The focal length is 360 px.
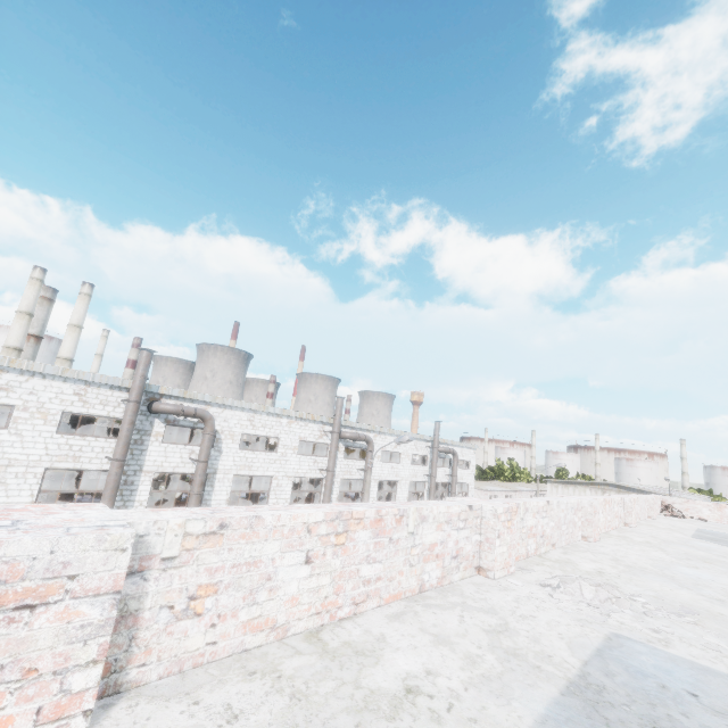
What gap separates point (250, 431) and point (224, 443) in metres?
1.81

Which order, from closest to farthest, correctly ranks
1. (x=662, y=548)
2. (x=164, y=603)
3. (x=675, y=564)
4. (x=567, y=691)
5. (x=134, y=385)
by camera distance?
(x=164, y=603) < (x=567, y=691) < (x=675, y=564) < (x=662, y=548) < (x=134, y=385)

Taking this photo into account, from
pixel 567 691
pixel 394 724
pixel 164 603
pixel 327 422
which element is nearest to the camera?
pixel 394 724

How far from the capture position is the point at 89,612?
5.15 feet

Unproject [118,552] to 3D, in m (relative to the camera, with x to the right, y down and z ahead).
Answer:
(-1.12, 0.86, 1.66)

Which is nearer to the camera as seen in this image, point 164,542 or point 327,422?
point 164,542

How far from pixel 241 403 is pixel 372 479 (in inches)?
549

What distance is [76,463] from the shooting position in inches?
669

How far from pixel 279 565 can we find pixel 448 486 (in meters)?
40.5

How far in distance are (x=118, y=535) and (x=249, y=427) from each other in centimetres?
2280

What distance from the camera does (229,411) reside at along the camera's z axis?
73.7 feet

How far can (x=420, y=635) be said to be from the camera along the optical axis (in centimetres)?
273

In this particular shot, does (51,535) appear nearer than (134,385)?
Yes

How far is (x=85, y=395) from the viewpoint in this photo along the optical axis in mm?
17406

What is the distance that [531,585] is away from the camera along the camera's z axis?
4211 millimetres

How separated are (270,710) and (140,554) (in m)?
1.01

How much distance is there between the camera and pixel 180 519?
80.2 inches

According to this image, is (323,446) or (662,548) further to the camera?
(323,446)

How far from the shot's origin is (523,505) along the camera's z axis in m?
5.46

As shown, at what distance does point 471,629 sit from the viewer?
292cm

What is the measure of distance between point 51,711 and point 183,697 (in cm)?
56

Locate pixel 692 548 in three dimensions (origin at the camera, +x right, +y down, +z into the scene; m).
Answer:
(7.30, 4.11, 8.09)

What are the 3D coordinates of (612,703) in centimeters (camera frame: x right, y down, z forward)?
(150, 204, 219)
